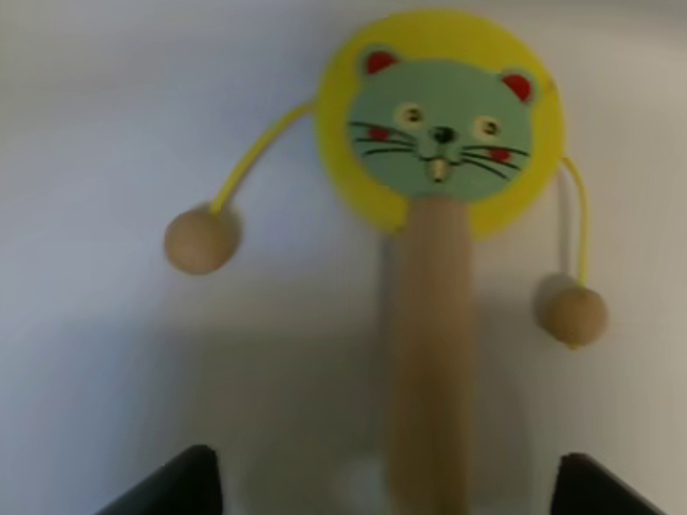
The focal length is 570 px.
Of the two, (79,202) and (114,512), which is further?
(79,202)

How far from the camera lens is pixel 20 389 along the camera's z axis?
5.42 inches

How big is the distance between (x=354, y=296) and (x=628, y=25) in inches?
4.60

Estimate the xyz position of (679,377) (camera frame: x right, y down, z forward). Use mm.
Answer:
(92, 33, 148)

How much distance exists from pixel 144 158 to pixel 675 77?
0.153 metres

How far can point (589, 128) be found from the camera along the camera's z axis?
160 millimetres

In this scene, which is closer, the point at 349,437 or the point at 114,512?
the point at 114,512

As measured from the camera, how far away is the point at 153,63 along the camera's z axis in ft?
0.511

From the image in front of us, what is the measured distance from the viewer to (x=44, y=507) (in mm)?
132

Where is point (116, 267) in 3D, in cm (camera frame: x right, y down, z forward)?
(-5.5, 0.3, 14.5)

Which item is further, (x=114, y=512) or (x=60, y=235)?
(x=60, y=235)

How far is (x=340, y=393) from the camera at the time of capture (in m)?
0.141

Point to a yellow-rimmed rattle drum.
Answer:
(430, 225)

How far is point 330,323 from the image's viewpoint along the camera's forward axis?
0.144 metres

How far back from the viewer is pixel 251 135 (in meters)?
0.153

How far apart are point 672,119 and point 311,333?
0.122 metres

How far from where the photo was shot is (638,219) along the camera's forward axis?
6.14 inches

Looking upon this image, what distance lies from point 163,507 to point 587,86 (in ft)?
0.503
